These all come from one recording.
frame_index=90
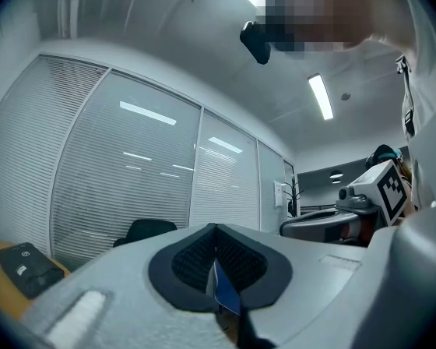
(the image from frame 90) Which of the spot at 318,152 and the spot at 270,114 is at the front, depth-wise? spot at 270,114
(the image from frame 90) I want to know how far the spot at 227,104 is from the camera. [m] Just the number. 1.57
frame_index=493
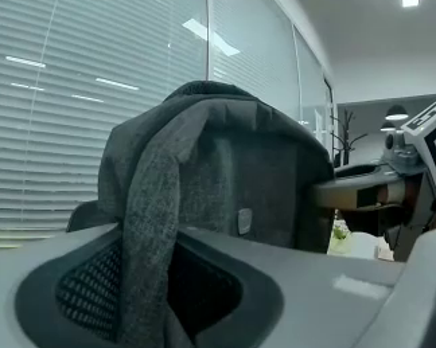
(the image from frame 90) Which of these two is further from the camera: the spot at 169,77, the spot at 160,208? spot at 169,77
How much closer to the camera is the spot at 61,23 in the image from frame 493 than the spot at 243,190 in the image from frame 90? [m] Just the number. 1.17
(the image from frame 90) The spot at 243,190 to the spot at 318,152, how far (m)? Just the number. 2.77
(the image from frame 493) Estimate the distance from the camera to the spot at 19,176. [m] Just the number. 0.29
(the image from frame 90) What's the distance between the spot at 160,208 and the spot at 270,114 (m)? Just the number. 2.49
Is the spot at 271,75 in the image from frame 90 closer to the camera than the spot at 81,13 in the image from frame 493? nope
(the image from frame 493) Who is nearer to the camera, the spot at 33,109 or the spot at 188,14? spot at 33,109
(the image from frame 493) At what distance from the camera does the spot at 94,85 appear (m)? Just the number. 0.39
